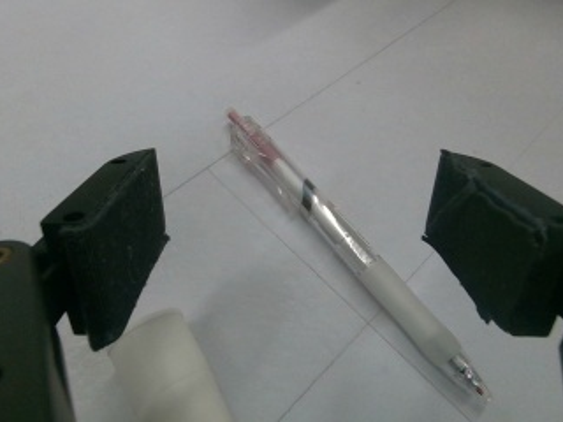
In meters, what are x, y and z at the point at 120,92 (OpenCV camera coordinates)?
(-0.080, -0.059, 0.186)

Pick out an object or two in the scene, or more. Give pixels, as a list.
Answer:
- clear-barrelled pen (350,252)

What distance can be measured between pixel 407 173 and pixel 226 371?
4.38 inches

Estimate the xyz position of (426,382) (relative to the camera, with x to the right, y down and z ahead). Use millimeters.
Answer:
(47, 56, 126)

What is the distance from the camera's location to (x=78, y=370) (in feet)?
0.39

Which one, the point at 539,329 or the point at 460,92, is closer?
the point at 539,329

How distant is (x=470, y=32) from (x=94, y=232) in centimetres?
24.0

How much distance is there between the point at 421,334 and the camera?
0.433 ft

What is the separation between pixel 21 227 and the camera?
0.473 ft

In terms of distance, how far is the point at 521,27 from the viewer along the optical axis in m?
0.23

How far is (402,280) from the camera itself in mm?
141

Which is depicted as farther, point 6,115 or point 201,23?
point 201,23

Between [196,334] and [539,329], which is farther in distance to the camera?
[196,334]

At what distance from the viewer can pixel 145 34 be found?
0.691 feet

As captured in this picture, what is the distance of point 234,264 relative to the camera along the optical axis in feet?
0.47

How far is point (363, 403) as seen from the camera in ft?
0.40

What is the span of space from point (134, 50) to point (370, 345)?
7.39 inches

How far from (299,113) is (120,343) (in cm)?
12.8
